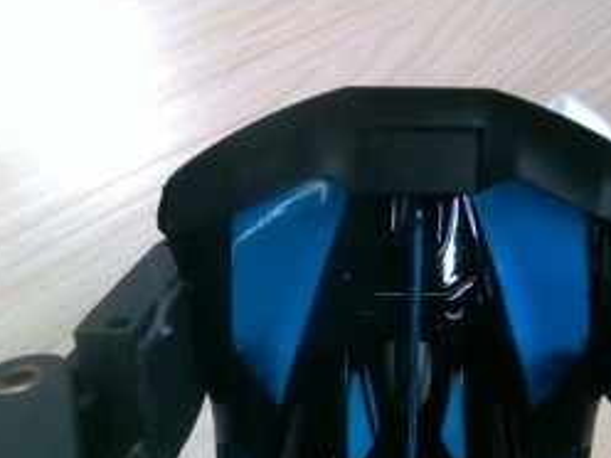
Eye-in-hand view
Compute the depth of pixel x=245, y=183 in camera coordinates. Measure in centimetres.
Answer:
7.3 cm
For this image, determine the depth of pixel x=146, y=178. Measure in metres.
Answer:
0.239 m
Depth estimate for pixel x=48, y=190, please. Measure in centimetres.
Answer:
23.1 cm
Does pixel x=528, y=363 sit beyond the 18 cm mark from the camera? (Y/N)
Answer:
N
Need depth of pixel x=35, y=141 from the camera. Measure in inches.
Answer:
9.8 in
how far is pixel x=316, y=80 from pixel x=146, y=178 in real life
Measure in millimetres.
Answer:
109 mm
